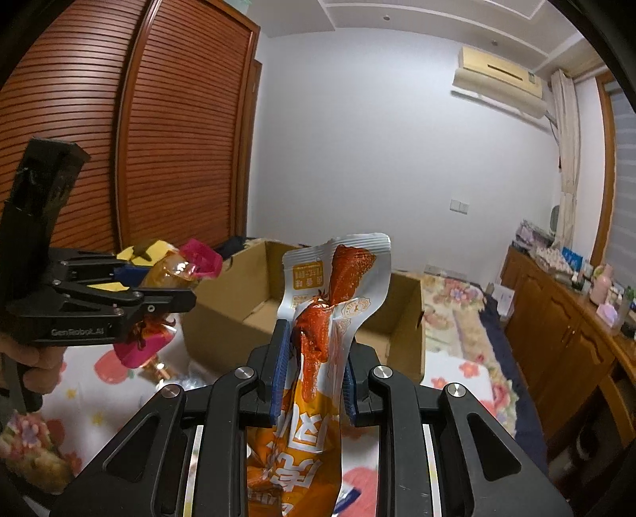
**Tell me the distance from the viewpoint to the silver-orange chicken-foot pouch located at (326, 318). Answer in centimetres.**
11.2 cm

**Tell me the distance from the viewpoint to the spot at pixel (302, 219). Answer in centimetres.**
227.5 cm

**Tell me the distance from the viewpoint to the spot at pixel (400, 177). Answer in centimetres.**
185.0 cm

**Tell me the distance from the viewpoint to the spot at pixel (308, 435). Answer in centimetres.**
7.6 cm

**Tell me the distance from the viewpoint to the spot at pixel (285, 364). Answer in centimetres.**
9.6 cm

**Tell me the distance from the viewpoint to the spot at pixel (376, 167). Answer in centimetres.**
188.7 cm

